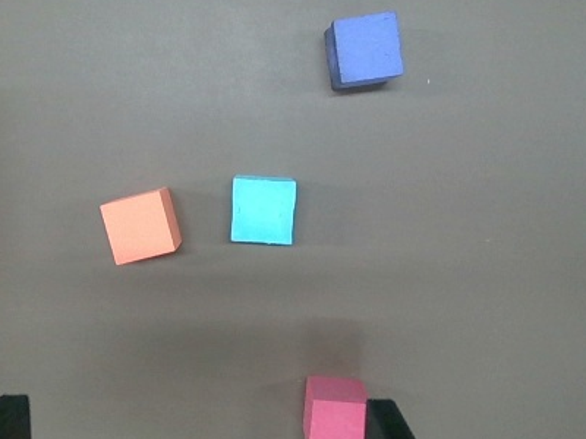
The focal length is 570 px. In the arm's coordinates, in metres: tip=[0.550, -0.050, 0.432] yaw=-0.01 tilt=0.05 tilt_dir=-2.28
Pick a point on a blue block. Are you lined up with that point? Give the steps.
Blue block: pixel (262, 201)
Where the gripper would land: (237, 212)
Offset right in the image ≈ 0.024 m
Offset up in the image ≈ 0.011 m
Image right, in the arm's axes = (cos(yaw), sin(yaw)) = (cos(-0.01), sin(-0.01)) = (1.000, -0.010)
Image up, in the arm's axes = (-sin(yaw), cos(yaw)) = (0.010, 1.000)
Move = offset right × image right + offset up × image up = 0.024 × (1.000, -0.010) + 0.011 × (0.010, 1.000) = (0.024, 0.011) m
New position = tip + move = (0.550, -0.050) + (0.024, 0.011) = (0.574, -0.039) m
Distance to move = √(0.024² + 0.011²) = 0.026 m
Lined up (within 0.02 m)? 0.026 ≥ 0.02, so no
